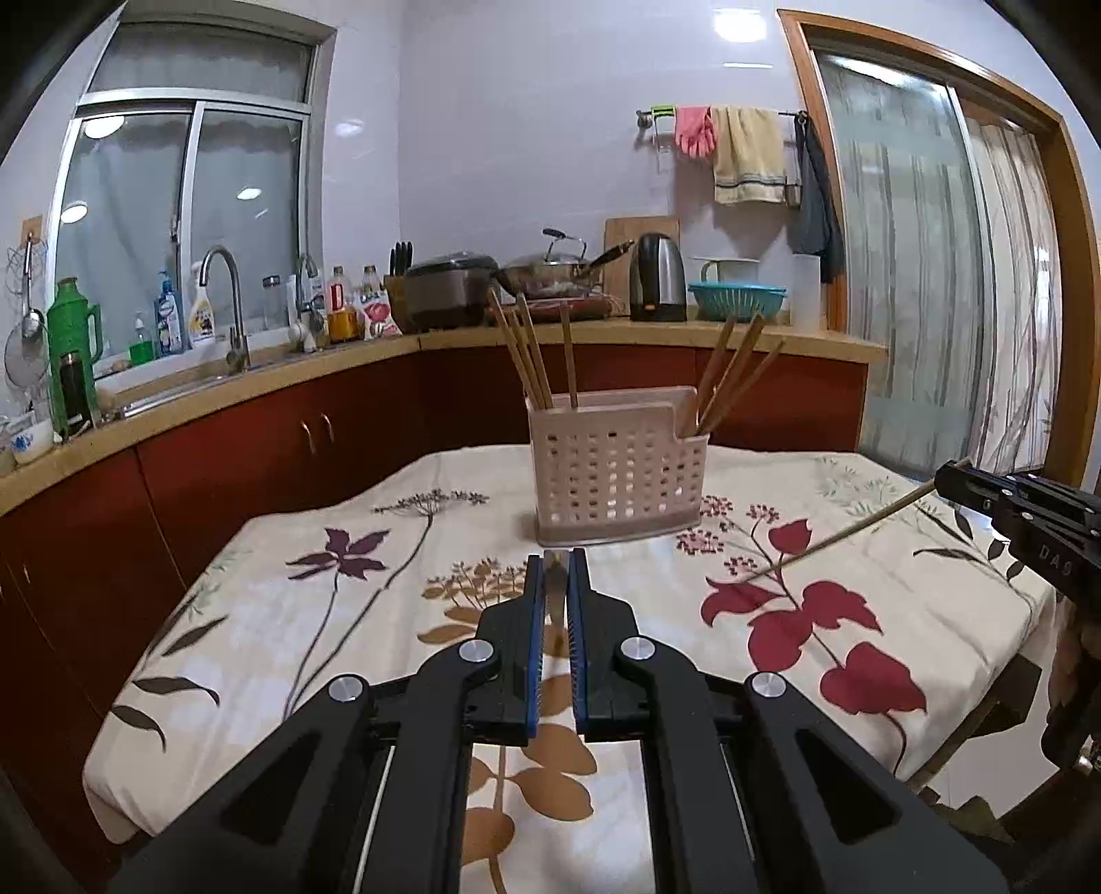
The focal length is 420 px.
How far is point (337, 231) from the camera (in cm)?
130.2
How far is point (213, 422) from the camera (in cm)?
56.9
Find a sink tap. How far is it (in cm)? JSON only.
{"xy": [239, 358], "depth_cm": 92.7}
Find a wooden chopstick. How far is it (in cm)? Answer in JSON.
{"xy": [854, 529], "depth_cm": 38.1}
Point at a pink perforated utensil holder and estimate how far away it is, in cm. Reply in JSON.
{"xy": [617, 473], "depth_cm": 41.0}
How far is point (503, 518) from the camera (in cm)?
49.7
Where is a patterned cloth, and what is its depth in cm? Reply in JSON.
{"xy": [896, 625], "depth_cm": 25.6}
